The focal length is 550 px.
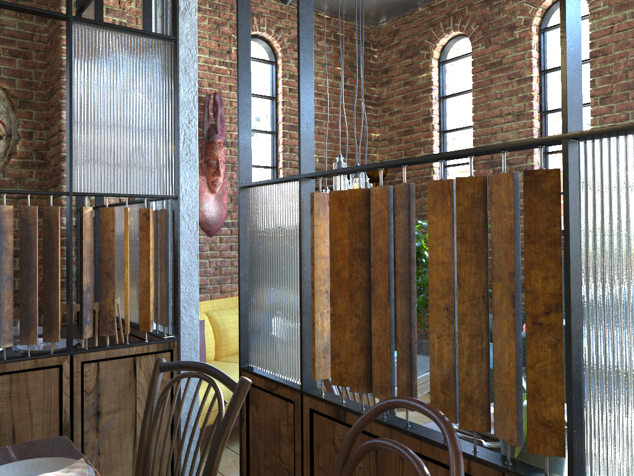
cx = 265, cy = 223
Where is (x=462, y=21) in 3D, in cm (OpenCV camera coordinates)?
(166, -171, 460)

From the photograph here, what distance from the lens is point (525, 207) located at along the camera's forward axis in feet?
3.18

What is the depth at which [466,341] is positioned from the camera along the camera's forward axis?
1.08m

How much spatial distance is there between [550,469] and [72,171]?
1746 millimetres

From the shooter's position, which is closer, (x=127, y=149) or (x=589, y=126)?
(x=127, y=149)

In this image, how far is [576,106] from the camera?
92cm

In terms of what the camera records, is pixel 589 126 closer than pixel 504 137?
Yes

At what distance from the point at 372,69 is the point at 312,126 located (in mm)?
4176

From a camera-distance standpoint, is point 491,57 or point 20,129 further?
point 491,57

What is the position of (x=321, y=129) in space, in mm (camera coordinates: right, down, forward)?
(512, -870, 5020)

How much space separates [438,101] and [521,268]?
1.67m

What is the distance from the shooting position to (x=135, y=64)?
2206 millimetres

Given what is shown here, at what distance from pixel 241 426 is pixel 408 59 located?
421 centimetres

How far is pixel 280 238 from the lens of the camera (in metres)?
1.64

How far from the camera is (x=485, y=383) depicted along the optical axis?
106cm

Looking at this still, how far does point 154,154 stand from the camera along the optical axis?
2243 millimetres

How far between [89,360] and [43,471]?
85 cm

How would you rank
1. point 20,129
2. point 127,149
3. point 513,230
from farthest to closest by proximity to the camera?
point 20,129 > point 127,149 > point 513,230

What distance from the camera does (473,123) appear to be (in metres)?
4.51

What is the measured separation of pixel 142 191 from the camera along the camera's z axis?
2.21m

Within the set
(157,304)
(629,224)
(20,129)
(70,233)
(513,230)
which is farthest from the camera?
(20,129)

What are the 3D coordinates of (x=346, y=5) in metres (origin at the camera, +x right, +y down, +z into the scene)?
(0.73, -1.98, 4.94)

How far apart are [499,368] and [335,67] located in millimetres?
4480
